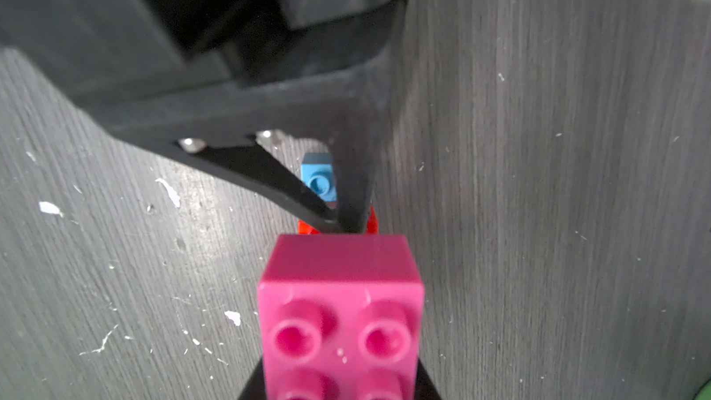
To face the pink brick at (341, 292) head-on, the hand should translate 0.2 centimeters to the left and 4.3 centimeters up.
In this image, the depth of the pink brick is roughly 5.8 centimeters.
